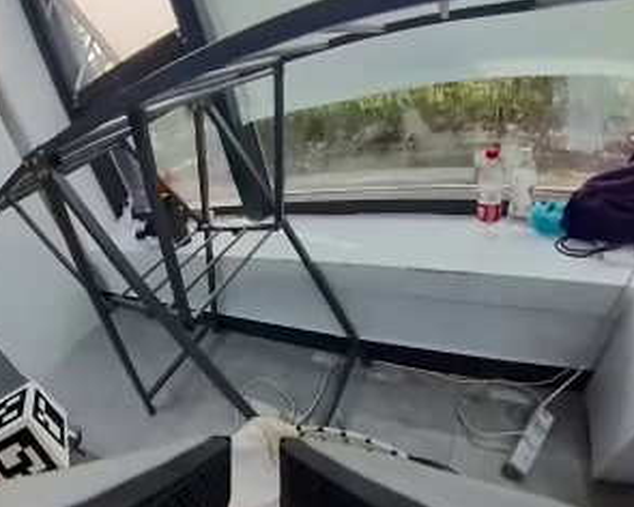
[INFO] farther of the rack at <390, 11> and the spot at <224, 381>: The spot at <224, 381>
[INFO] range to the spot at <536, 207>: 81.7 cm
[INFO] the rack at <390, 11> to the spot at <418, 441> straight line: 91.2 cm
[INFO] the spot at <224, 381> → the spot at <536, 207> length: 87.4 cm
[INFO] point-to-point distance the spot at <231, 82>–the spot at <476, 69>: 68.5 cm
[INFO] line length the spot at <173, 374> to the spot at <317, 215>: 81.1 cm
